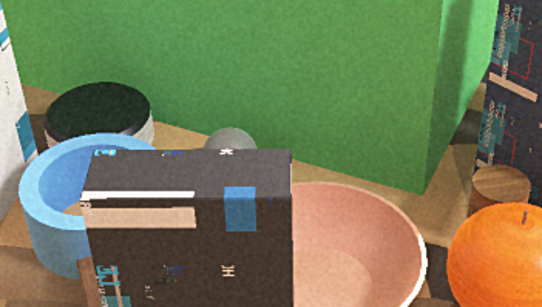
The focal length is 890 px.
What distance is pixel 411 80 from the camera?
607 millimetres

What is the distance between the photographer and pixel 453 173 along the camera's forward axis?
684mm

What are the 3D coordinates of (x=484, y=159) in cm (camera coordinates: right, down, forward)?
(15.1, 0.4, 63.4)

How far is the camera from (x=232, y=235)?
0.418m

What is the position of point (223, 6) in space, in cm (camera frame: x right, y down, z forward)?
(-3.5, -10.6, 64.0)

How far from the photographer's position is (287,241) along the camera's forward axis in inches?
16.53

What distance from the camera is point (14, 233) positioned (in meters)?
0.645

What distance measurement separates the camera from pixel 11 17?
74.8 cm

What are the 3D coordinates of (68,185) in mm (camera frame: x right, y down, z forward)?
(-150, 24, 657)

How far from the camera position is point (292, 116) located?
2.213 feet

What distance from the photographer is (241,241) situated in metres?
0.420

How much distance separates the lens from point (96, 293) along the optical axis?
562 millimetres
